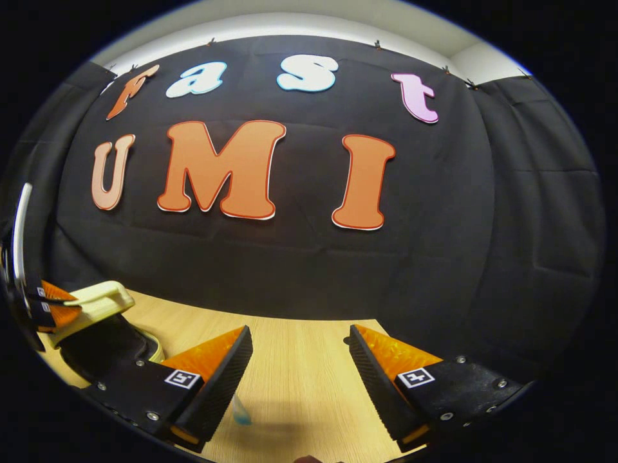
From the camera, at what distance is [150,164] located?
1.532 feet

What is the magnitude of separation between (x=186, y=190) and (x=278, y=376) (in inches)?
23.19

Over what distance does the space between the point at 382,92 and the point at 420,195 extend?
1.341 ft

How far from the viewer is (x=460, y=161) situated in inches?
21.87

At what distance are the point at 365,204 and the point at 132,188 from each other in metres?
0.721

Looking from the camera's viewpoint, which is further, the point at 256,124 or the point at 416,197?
the point at 416,197

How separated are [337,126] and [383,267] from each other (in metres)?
0.483

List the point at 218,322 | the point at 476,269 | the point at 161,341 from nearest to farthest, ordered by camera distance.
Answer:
the point at 161,341 → the point at 218,322 → the point at 476,269

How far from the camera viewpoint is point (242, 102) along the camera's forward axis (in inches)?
18.76

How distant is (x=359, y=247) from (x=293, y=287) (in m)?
0.232

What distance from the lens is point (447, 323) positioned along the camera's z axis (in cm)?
65.5

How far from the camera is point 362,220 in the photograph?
0.548 m

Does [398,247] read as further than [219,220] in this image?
Yes

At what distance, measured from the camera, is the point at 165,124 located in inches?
18.01

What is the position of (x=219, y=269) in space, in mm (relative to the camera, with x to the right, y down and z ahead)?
(-258, 125, 554)

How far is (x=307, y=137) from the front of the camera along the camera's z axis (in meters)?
0.503

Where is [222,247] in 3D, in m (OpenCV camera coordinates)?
(-0.238, 0.048, 0.536)

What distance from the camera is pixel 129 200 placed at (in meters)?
0.475

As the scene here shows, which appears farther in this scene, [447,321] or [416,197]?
[447,321]

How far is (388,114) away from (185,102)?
65.3 centimetres

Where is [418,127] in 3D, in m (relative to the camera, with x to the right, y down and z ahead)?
(0.362, -0.387, 0.529)

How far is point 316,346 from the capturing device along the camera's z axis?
498mm

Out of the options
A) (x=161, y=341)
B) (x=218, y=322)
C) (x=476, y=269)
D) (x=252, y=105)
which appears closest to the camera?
(x=161, y=341)
